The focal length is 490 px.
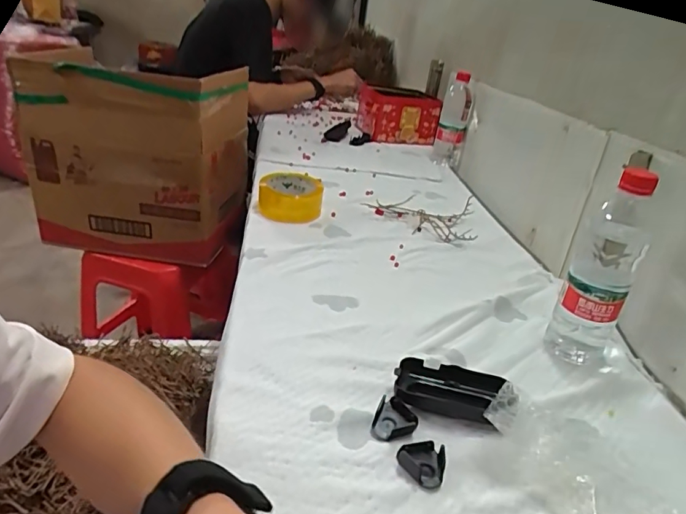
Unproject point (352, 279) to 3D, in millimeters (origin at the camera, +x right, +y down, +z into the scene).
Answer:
(13, 32, 690)

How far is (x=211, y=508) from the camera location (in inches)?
7.74

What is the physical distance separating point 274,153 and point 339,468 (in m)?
0.897

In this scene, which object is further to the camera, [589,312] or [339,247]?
[339,247]

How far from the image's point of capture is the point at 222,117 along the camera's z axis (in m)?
1.320

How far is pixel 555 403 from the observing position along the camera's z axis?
1.589 ft

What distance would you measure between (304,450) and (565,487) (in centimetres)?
20.9

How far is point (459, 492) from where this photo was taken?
15.02 inches

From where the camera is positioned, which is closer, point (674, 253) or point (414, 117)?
point (674, 253)

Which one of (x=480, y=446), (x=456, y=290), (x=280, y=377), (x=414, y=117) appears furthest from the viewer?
(x=414, y=117)

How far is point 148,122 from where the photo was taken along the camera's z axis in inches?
42.68

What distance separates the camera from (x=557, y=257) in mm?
858

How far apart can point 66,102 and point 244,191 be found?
0.490m

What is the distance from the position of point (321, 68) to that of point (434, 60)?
88.0 centimetres

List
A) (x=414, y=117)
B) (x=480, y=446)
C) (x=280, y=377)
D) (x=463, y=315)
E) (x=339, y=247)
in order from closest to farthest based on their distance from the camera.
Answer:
(x=480, y=446) → (x=280, y=377) → (x=463, y=315) → (x=339, y=247) → (x=414, y=117)

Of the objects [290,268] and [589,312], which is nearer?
[589,312]

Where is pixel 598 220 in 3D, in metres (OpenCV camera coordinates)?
(0.272, -0.039, 0.520)

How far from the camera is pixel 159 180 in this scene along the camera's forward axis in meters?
1.130

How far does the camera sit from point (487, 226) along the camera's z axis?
914 millimetres

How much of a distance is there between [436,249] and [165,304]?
0.793 m

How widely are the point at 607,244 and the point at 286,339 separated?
0.348 metres

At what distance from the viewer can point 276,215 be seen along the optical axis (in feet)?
2.652

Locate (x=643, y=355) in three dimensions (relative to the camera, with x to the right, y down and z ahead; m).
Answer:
(0.354, 0.117, 0.576)
